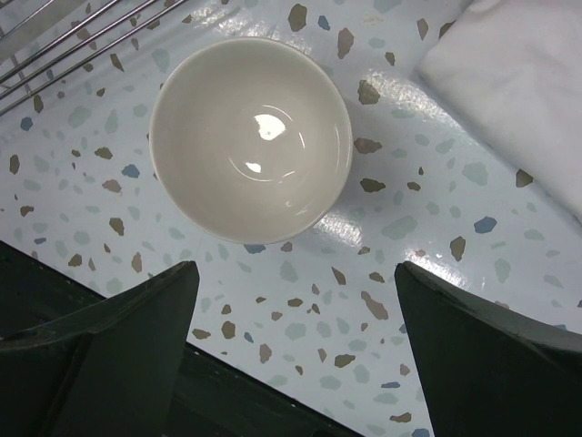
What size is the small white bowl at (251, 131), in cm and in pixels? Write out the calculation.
Actual size ≈ 11.5 cm
Edge pixels: (178, 67), (325, 213)
Apparent size = sqrt((325 - 178)^2 + (213 - 67)^2) = 207 px
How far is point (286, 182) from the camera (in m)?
0.269
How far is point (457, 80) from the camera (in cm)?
22.6
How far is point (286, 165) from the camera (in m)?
0.268
